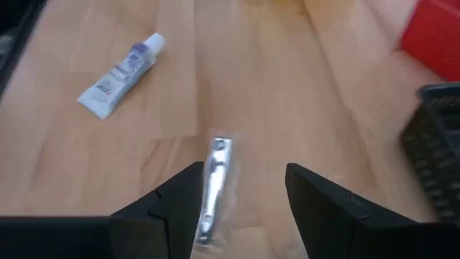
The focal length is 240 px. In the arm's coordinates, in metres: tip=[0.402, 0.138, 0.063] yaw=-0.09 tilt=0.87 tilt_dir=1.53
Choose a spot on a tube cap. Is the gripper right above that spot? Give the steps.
Tube cap: pixel (154, 42)
Spot straight below the gripper: (247, 205)
Gap right in the image ≈ -0.088 m
Gap up in the image ≈ 0.156 m
Image right, in the arm's axes = (cos(yaw), sin(yaw)) = (cos(-0.09), sin(-0.09)) = (0.996, -0.090)
Image up, in the arm's axes = (-sin(yaw), cos(yaw)) = (0.090, 0.996)
Move = gap right × image right + gap up × image up = -0.088 × (0.996, -0.090) + 0.156 × (0.090, 0.996) = (-0.074, 0.163) m
Target = tip + move = (0.402, 0.138) + (-0.074, 0.163) = (0.328, 0.301) m
Length of the move = √((-0.074)² + 0.163²) = 0.179 m
Lined up (within 0.02 m)? 0.179 ≥ 0.02, so no
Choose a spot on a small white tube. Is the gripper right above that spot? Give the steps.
Small white tube: pixel (101, 97)
Spot straight below the gripper: (247, 205)
Gap right in the image ≈ -0.132 m
Gap up in the image ≈ 0.097 m
Image right, in the arm's axes = (cos(yaw), sin(yaw)) = (cos(-0.09), sin(-0.09)) = (0.996, -0.090)
Image up, in the arm's axes = (-sin(yaw), cos(yaw)) = (0.090, 0.996)
Move = gap right × image right + gap up × image up = -0.132 × (0.996, -0.090) + 0.097 × (0.090, 0.996) = (-0.123, 0.108) m
Target = tip + move = (0.402, 0.138) + (-0.123, 0.108) = (0.279, 0.246) m
Length of the move = √((-0.123)² + 0.108²) = 0.164 m
Lined up (within 0.02 m)? 0.164 ≥ 0.02, so no
